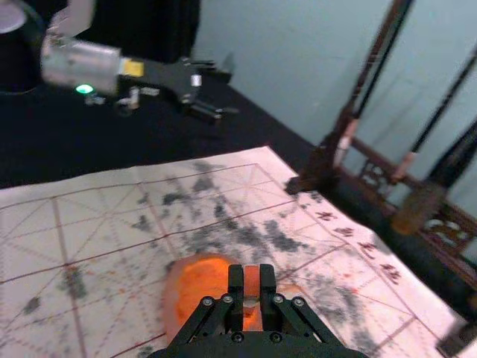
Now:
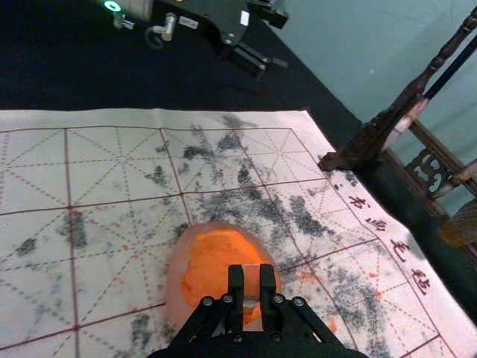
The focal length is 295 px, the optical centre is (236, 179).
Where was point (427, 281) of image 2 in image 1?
[397, 272]
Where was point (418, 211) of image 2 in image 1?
[379, 214]
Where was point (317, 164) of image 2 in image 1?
[284, 189]
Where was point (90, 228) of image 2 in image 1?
[88, 279]
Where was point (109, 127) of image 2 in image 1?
[93, 189]
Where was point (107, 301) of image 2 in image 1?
[112, 340]
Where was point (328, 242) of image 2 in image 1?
[303, 255]
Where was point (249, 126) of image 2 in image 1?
[218, 168]
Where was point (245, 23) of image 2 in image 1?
[197, 84]
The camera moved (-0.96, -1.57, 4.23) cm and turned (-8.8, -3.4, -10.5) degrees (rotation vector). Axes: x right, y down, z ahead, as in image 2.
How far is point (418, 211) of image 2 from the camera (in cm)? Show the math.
In image 1: (379, 214)
Lens distortion: small
With the camera's turn undone = (379, 214) rotated by (8.8, 3.4, 10.5) degrees = (394, 197)
Shift in x = 394 - 418 = -24 px
Pixels from centre = 394 - 236 = 158 px
Depth = (focal length * move right - pixels from centre * move ahead) / shift = (295 * (-0.96) - 158 * 4.23) / (-24) = (-283.2 - 668.34) / (-24) = -951.54 / (-24) = 39.6 cm
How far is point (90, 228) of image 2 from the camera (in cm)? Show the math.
In image 1: (88, 279)
Lens distortion: small
With the camera's turn undone = (88, 279) rotated by (8.8, 3.4, 10.5) degrees = (103, 204)
Shift in y = 204 - 228 = -24 px
Pixels from centre = 204 - 179 = 25 px
Depth = (focal length * move down - pixels from centre * move ahead) / shift = (295 * (-1.57) - 25 * 4.23) / (-24) = (-463.15 - 105.75) / (-24) = -568.9 / (-24) = 23.7 cm
